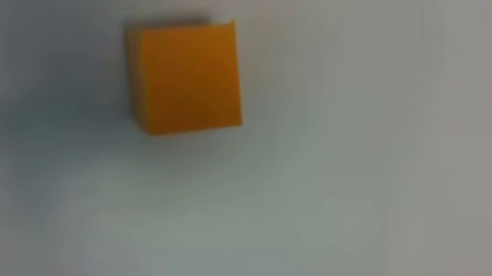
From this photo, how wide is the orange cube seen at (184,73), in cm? Around 4.6cm across.
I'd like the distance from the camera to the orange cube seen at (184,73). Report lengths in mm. Around 233mm.
